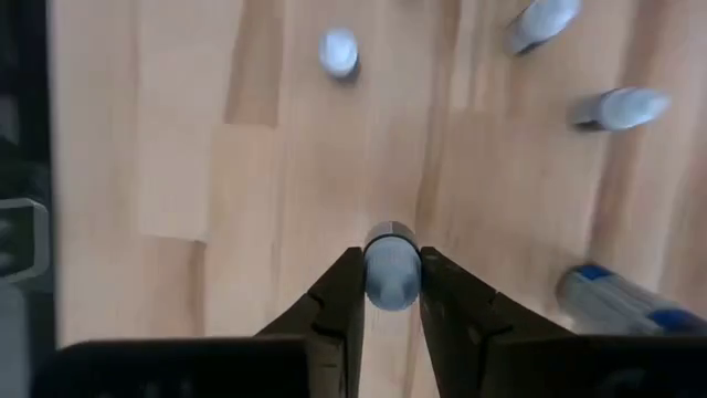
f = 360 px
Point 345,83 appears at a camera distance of 20 centimeters.
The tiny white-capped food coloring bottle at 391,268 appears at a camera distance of 9 centimeters.
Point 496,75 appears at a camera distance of 19 centimeters.
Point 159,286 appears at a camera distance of 22 centimeters.
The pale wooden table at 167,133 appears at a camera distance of 20 centimeters.
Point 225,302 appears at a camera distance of 21 centimeters.
